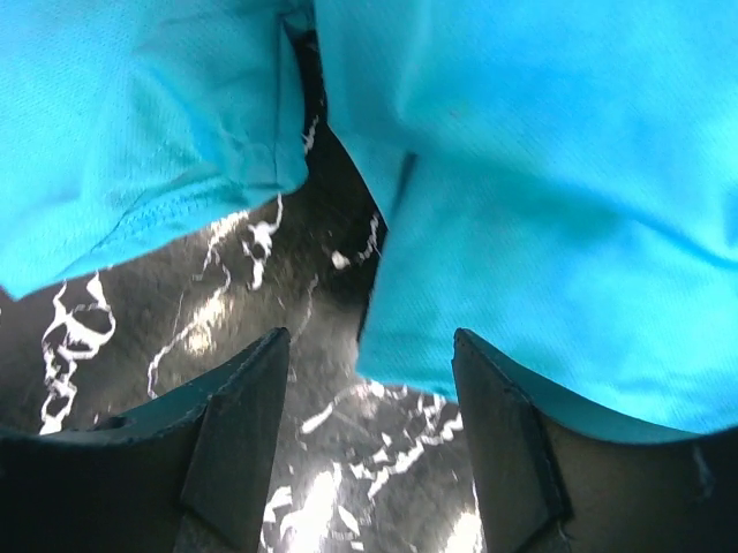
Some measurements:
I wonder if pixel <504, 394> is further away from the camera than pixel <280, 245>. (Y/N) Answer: N.
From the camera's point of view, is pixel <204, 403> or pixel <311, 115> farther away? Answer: Pixel <311, 115>.
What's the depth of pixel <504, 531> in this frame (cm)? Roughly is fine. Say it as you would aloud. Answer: Nine centimetres.
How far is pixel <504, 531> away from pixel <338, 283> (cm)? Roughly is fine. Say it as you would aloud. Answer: Eleven centimetres.
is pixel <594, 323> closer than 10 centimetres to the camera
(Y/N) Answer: N.
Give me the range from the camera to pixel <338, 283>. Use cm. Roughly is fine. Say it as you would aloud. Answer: Eighteen centimetres.
